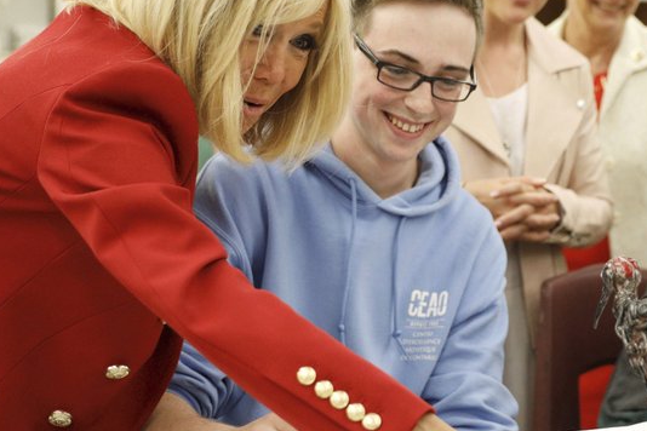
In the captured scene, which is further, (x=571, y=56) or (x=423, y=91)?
(x=571, y=56)

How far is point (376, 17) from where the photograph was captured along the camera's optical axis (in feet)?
5.36

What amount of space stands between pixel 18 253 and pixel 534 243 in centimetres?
131

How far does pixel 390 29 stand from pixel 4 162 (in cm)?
66

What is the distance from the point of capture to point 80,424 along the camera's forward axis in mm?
1268

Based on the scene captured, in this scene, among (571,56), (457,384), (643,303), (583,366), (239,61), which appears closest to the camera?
(643,303)

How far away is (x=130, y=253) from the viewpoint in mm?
1006

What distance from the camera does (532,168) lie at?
2.34 metres

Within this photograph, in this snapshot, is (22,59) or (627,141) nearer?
(22,59)

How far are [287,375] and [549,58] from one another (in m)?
1.62

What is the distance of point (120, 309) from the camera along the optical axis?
1.20 m

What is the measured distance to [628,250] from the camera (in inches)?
111

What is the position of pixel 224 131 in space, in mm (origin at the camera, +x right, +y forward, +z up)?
(-104, 1233, 89)

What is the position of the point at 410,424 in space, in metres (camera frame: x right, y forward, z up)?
(0.07, 0.97, -0.18)

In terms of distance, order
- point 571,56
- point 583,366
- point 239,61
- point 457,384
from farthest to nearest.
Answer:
1. point 571,56
2. point 583,366
3. point 457,384
4. point 239,61

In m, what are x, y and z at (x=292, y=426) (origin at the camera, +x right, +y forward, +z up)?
(-0.03, 1.12, -0.21)

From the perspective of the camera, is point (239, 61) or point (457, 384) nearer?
point (239, 61)

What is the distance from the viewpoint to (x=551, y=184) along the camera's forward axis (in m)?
2.30

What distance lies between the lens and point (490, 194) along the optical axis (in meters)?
2.14

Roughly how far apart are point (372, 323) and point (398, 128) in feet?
0.93

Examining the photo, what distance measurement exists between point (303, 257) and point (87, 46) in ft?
1.71

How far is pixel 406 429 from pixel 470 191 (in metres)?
1.25

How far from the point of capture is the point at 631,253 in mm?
2823
